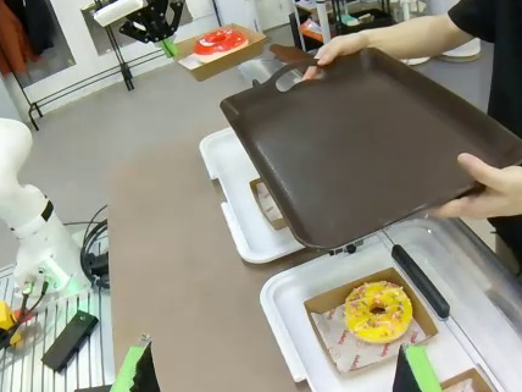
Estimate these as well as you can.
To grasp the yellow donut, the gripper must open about 91 mm.
